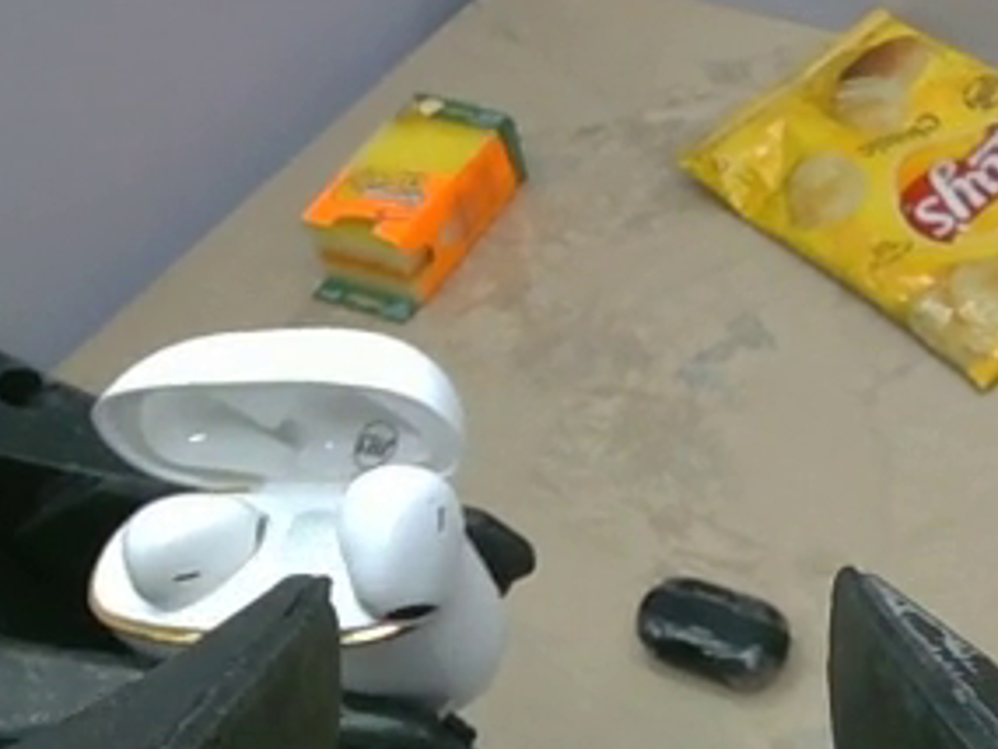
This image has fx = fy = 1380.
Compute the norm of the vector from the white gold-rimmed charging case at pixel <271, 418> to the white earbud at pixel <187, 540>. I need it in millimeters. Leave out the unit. 19
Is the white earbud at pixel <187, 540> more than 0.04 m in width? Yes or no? No
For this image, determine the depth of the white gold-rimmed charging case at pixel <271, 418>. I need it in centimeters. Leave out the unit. 18.0
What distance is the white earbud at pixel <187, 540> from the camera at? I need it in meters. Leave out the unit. 0.174
